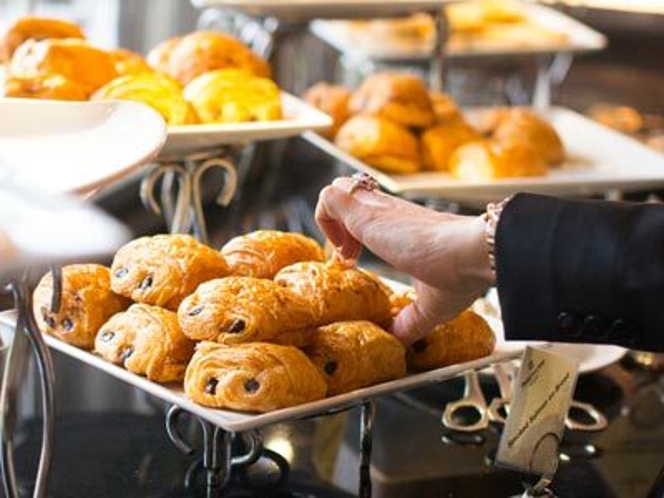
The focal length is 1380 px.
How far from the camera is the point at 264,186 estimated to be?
243cm

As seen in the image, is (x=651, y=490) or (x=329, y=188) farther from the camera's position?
(x=651, y=490)

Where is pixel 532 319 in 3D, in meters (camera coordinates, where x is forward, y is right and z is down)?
(1.01, 0.14, 0.05)

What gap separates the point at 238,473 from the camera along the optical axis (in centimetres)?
123

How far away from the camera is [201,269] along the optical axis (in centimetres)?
124

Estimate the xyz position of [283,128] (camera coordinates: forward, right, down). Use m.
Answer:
(1.62, -0.06, -0.14)

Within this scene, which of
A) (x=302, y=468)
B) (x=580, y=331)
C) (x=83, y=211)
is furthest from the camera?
(x=302, y=468)

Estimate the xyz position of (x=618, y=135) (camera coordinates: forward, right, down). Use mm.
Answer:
(2457, 493, -197)

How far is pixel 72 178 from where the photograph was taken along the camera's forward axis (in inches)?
31.9

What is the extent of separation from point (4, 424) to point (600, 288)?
0.42 meters

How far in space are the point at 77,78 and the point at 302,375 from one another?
0.66 m

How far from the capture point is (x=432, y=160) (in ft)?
7.12

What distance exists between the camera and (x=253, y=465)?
1.26 meters

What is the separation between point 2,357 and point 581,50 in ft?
7.07

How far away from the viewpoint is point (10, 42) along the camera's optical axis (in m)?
1.71

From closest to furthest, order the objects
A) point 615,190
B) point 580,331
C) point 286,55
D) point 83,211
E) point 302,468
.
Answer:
point 83,211 < point 580,331 < point 302,468 < point 615,190 < point 286,55

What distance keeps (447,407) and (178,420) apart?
30 cm

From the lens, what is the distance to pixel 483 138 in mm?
2310

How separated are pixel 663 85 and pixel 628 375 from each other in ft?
13.6

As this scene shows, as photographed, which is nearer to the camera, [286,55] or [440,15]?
[440,15]

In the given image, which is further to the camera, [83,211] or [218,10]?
[218,10]

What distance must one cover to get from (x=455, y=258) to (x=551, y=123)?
153 cm

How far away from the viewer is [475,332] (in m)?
1.24
